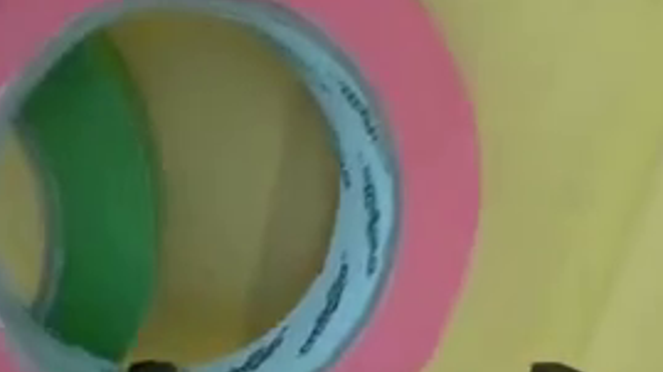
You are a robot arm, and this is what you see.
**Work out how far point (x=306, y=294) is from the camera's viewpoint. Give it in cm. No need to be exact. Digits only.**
18

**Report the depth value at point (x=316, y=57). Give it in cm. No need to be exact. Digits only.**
16

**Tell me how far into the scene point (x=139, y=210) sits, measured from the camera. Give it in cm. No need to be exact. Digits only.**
17

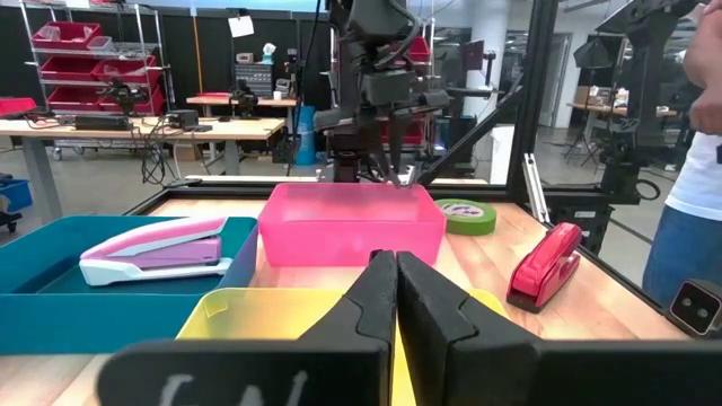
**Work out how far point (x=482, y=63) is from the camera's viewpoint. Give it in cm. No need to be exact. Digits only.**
354

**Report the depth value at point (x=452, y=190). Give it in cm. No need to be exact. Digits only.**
80

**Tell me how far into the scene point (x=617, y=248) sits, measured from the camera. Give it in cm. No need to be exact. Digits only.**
248

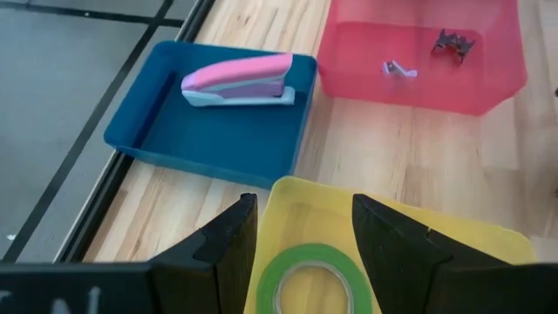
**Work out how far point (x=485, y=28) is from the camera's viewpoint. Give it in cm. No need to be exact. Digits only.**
44

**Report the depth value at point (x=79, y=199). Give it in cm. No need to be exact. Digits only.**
137

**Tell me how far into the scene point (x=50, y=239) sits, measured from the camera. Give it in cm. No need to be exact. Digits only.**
130

